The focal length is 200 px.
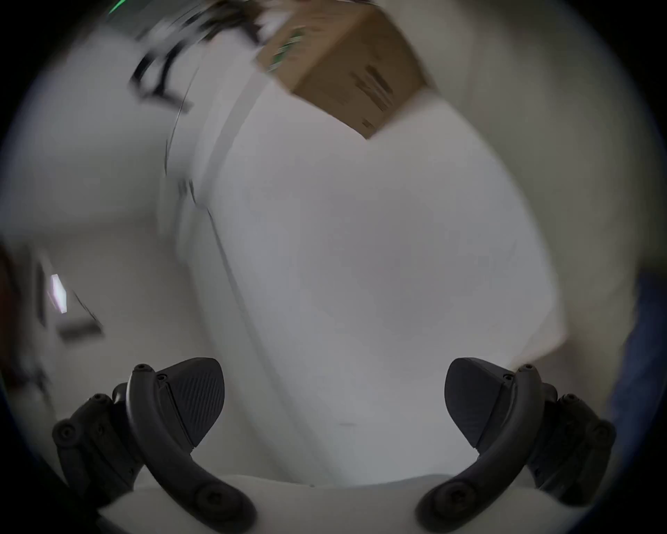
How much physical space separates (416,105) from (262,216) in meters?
1.459

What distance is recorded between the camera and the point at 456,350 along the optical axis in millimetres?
932

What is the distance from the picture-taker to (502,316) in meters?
0.766

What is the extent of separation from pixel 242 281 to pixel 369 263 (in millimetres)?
1527

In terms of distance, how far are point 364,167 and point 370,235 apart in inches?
16.26

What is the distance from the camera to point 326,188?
4.074 feet

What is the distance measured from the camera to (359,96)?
2.151 ft

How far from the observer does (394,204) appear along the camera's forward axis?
101.8 centimetres

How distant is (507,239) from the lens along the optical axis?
2.310ft

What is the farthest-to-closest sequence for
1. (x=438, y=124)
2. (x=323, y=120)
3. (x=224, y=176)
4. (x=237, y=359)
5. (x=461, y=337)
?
1. (x=237, y=359)
2. (x=224, y=176)
3. (x=323, y=120)
4. (x=461, y=337)
5. (x=438, y=124)

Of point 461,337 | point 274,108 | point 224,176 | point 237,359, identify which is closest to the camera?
point 461,337

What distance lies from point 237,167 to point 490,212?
2189 millimetres

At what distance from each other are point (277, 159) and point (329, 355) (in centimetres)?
165.7

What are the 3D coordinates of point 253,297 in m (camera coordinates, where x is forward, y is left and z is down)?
(1.981, 0.856, 0.318)

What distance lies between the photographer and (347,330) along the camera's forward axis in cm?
134.1

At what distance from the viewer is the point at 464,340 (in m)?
0.900

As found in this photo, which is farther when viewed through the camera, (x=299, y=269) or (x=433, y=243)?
(x=299, y=269)

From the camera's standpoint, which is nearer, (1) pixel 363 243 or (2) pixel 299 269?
(1) pixel 363 243

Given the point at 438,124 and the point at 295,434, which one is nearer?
the point at 438,124

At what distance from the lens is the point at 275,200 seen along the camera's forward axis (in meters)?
1.518

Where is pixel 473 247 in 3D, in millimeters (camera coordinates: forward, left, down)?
(819, -688, -102)

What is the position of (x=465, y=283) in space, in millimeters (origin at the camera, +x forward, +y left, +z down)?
(872, -675, 82)

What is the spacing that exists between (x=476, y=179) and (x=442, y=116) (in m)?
0.386
